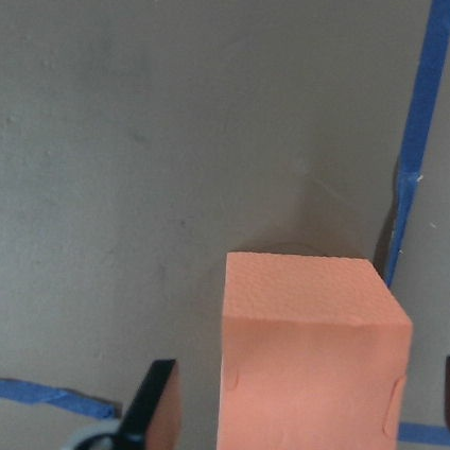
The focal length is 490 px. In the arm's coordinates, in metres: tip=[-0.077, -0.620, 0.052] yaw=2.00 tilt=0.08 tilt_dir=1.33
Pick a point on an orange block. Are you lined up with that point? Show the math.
Orange block: at (318, 333)
Where the gripper would land: (309, 374)
Gap right in the image ≈ 0.002 m
Gap up in the image ≈ 0.019 m
Image right, in the arm's axes = (cos(yaw), sin(yaw)) = (cos(2.00), sin(2.00)) = (-0.416, 0.909)
Image up, in the arm's axes = (-sin(yaw), cos(yaw)) = (-0.909, -0.416)
Move = gap right × image right + gap up × image up = 0.002 × (-0.416, 0.909) + 0.019 × (-0.909, -0.416) = (-0.018, -0.006) m
Target = tip + move = (-0.077, -0.620) + (-0.018, -0.006) = (-0.095, -0.626) m
Length of the move = √((-0.018)² + (-0.006)²) = 0.019 m
Lined up (within 0.02 m)? 0.019 < 0.02, so yes
